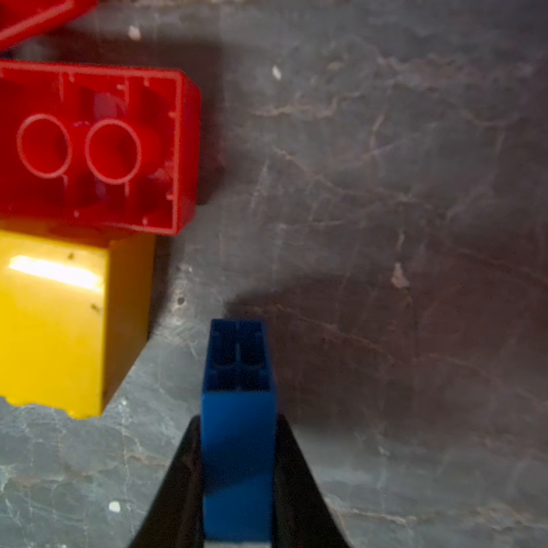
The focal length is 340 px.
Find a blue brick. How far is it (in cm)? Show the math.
Pixel: (240, 387)
Edge pixels: (200, 429), (275, 432)
Size in pixels = √((275 − 200)² + (432 − 429)²) = 75 px
Actual size ≈ 1.6 cm
Depth = focal length × actual size ÷ size in pixels = 340 × 1.6 ÷ 75 = 7.3 cm
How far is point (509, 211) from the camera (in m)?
0.091
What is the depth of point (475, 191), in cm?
9.1
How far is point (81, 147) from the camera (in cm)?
7.9
